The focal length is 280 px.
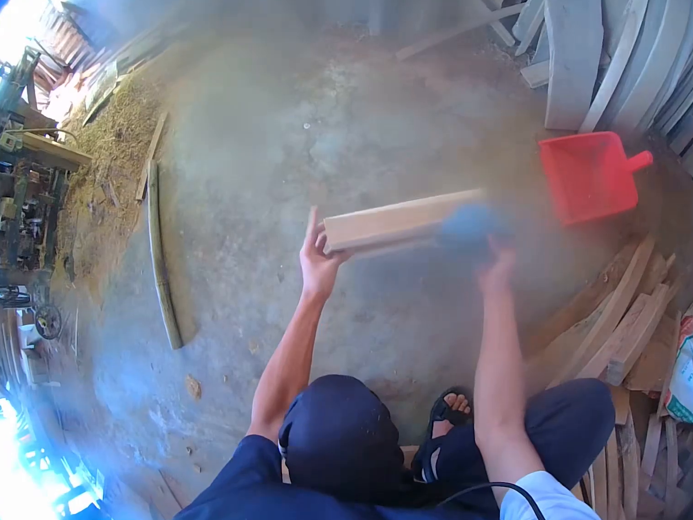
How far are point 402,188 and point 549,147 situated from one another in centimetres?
47.3

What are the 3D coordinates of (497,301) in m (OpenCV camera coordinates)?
(0.253, 0.070, 0.421)

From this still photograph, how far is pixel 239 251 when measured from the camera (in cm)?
74.5

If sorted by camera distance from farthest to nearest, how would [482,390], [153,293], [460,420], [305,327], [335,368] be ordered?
[153,293], [335,368], [460,420], [305,327], [482,390]

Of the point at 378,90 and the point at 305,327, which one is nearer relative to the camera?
the point at 305,327

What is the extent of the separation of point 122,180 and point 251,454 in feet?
3.449

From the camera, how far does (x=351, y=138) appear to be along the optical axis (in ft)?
2.361

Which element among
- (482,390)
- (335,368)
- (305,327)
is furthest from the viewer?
(335,368)

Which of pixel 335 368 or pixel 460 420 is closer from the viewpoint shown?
pixel 460 420

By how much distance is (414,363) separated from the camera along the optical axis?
26.03 inches

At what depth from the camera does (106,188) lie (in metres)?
0.791

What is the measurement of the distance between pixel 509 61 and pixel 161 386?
1617mm

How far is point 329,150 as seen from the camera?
720 millimetres

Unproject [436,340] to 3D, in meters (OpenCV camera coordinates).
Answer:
(0.223, 0.201, 0.658)

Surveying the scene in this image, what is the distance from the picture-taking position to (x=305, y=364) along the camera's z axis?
45.5 centimetres

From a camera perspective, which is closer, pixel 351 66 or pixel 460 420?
pixel 460 420

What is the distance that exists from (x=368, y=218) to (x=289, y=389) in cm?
31.0

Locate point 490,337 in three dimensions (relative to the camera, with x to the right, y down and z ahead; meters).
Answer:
(0.237, 0.128, 0.411)

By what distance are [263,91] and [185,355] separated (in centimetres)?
88.2

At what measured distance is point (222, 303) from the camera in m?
0.751

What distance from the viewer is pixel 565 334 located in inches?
20.07

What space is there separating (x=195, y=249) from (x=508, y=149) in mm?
960

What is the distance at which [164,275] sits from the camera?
761 mm
